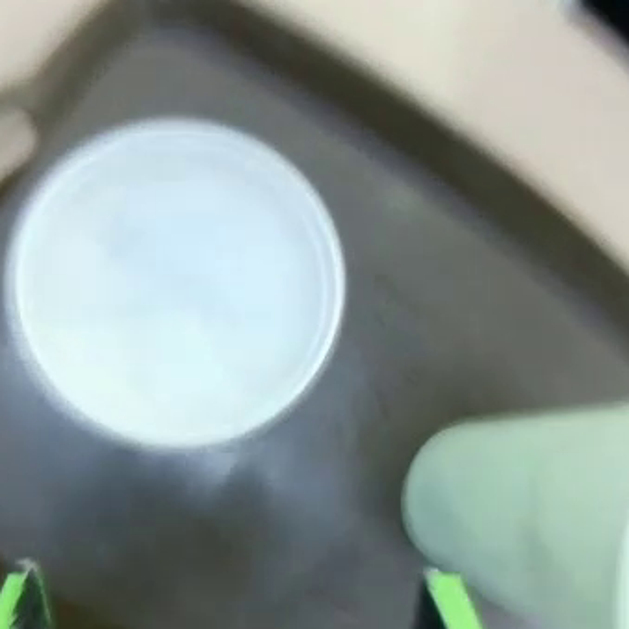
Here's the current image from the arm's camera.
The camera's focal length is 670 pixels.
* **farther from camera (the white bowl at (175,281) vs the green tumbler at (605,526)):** the white bowl
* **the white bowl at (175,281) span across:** 11.7 cm
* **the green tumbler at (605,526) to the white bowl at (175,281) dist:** 17.3 cm
